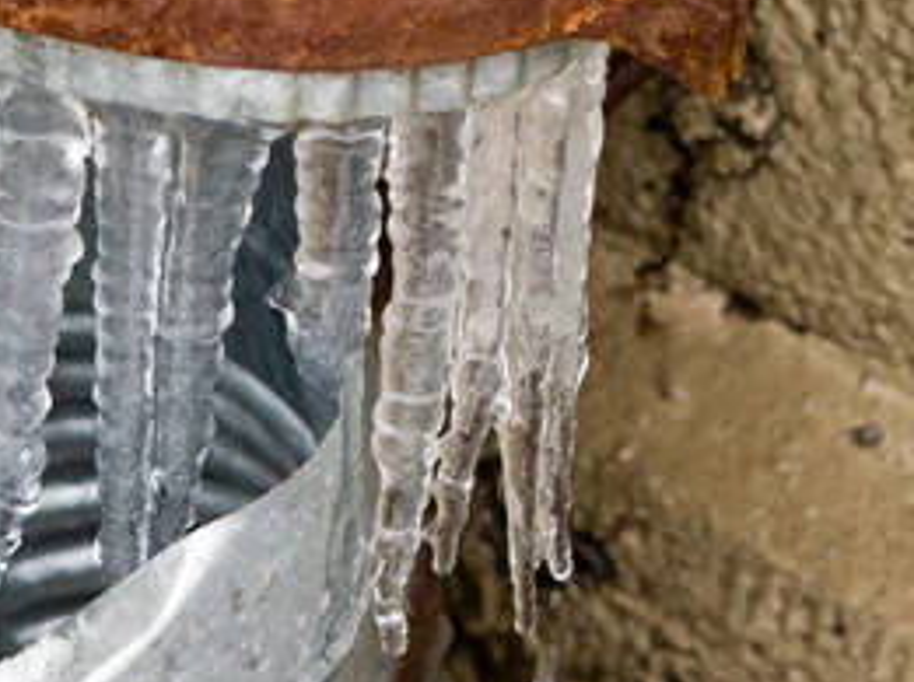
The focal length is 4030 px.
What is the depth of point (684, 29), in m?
0.407
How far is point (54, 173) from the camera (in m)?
0.422
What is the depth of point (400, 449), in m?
0.449
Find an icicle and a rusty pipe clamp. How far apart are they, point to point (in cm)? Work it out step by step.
Icicle: at (530, 330), depth ~ 45.1 cm
Rusty pipe clamp: at (260, 12), depth ~ 39.6 cm
Difference across the image ~ 4.5 cm
Depth difference = 45.1 - 39.6 = 5.5 cm
Total distance = sqrt(difference across the image**2 + depth difference**2) = sqrt(4.5**2 + 5.5**2) = 7.1 cm
